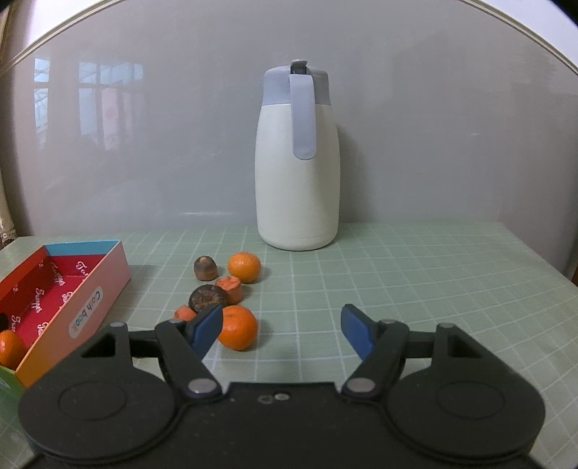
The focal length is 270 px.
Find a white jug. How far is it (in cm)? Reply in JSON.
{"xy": [298, 142], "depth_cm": 29.1}
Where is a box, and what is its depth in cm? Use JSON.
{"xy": [59, 295], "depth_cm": 28.4}
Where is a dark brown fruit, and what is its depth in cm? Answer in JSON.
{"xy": [207, 295], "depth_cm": 26.6}
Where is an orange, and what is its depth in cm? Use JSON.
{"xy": [237, 334], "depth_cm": 21.5}
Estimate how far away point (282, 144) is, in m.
0.338
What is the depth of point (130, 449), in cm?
3.2
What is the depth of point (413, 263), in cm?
35.7
